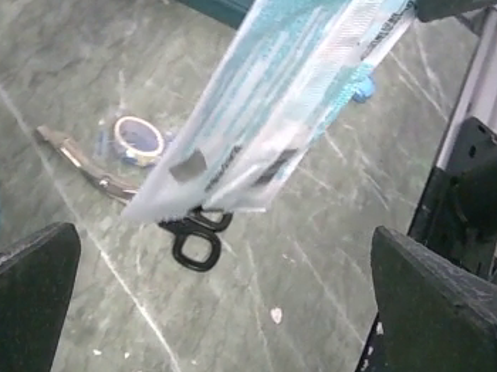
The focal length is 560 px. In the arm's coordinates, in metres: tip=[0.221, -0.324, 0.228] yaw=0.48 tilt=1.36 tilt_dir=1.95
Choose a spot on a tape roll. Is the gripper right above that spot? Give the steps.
Tape roll: pixel (139, 142)
Spot straight below the gripper: (91, 357)
Error right in the image ≈ 0.012 m
Error up in the image ≈ 0.145 m
Image right, in the arm's axes = (cos(yaw), sin(yaw)) = (cos(0.48), sin(0.48)) = (0.887, 0.462)
Image up, in the arm's axes = (-sin(yaw), cos(yaw)) = (-0.462, 0.887)
Move = error right × image right + error up × image up = 0.012 × (0.887, 0.462) + 0.145 × (-0.462, 0.887) = (-0.056, 0.134) m
Target = tip + move = (0.221, -0.324) + (-0.056, 0.134) = (0.165, -0.190) m
Distance to move = √((-0.056)² + 0.134²) = 0.145 m
Lined up (within 0.02 m)? 0.145 ≥ 0.02, so no
